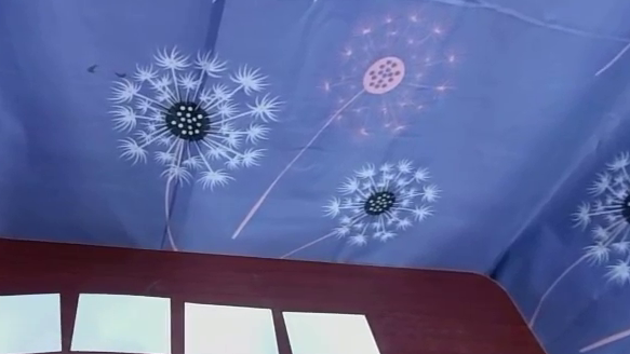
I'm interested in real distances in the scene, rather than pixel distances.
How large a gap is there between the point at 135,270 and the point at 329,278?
26.8 cm

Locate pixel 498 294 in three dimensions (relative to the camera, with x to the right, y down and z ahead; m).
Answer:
(0.256, 0.189, 0.788)

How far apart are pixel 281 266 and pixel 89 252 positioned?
26.5cm

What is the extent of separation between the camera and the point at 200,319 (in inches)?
22.67

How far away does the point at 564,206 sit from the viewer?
2.496 feet

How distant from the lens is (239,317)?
0.599 meters

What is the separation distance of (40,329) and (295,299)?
0.317 metres

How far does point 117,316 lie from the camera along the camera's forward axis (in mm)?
541

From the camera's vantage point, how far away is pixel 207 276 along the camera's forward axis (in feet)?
2.141

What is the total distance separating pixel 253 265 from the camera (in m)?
0.704

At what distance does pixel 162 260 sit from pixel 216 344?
17.1 centimetres

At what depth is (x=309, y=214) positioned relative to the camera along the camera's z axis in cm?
67.2

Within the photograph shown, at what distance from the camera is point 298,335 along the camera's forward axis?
0.606 m

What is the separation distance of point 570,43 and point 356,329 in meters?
0.395

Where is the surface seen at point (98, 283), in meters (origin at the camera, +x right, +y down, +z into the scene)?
(-0.261, 0.141, 0.581)

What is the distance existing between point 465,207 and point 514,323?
19.0cm

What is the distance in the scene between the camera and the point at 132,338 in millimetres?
522

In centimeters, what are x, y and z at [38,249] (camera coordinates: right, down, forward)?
(-35.6, 9.8, 60.8)
